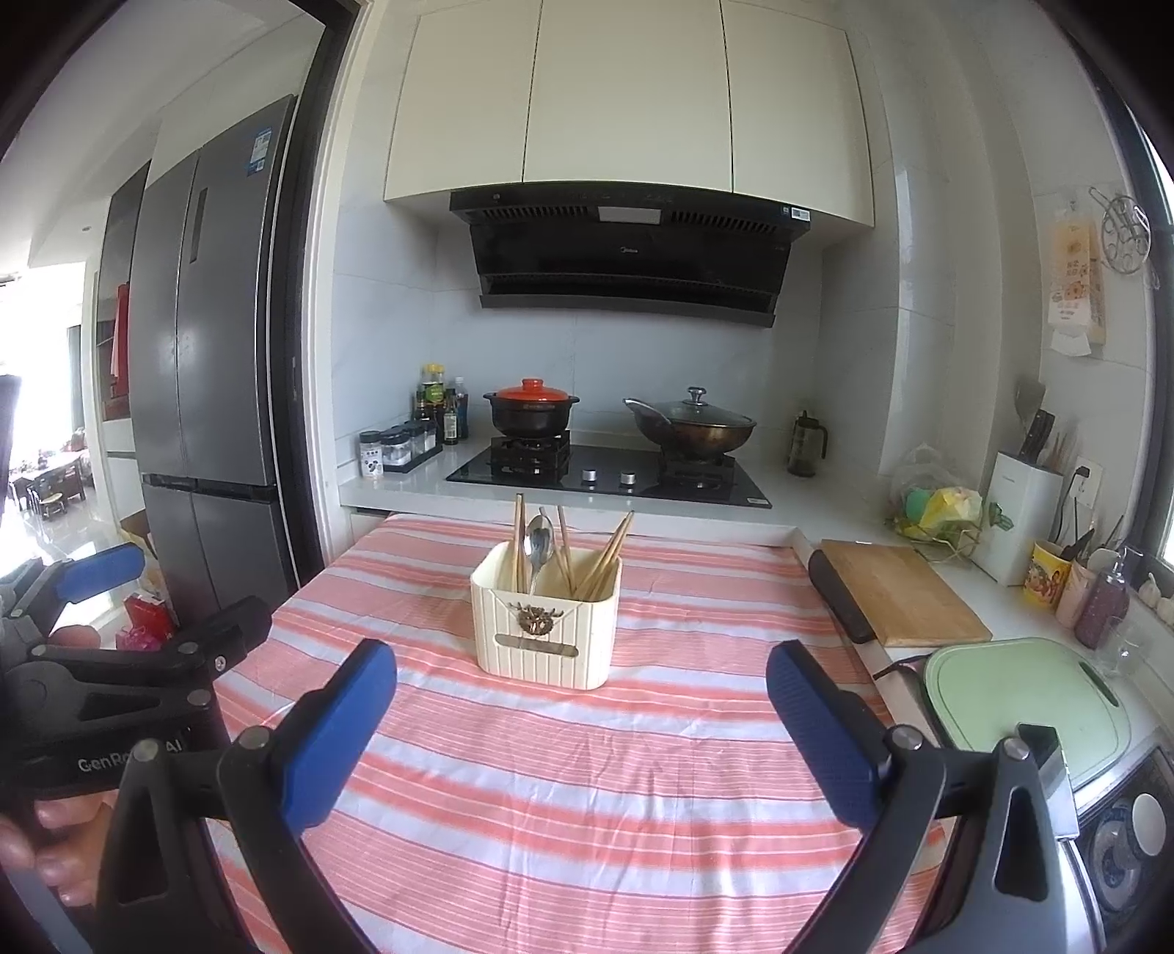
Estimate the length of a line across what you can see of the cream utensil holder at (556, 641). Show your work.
True span ≈ 16.0 cm
Opposite edges: (472, 605), (615, 626)
Span in pixels = √((615 - 472)² + (626 - 605)²) = 145 px
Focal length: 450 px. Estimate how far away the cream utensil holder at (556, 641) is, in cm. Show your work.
Distance = focal length × true span / span in pixels = 450 × 16.0 / 145 = 49.7 cm
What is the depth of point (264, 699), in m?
0.406
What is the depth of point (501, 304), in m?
1.269
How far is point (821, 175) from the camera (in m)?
0.764
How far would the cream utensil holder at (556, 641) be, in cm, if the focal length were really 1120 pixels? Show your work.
Distance = focal length × true span / span in pixels = 1120 × 16.0 / 145 = 123.6 cm
